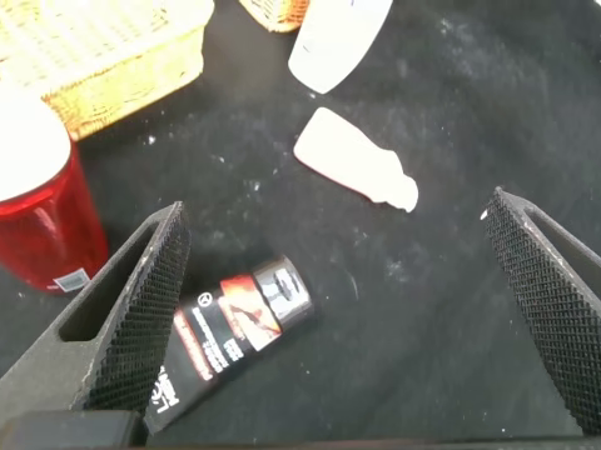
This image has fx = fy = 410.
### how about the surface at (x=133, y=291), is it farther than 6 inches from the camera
Nope.

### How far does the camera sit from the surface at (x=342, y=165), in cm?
34.4 centimetres.

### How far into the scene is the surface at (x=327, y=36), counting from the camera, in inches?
13.5 inches.

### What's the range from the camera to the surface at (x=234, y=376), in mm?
280 millimetres.

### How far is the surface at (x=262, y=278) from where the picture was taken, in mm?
265 millimetres.

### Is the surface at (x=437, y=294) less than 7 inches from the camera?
Nope.

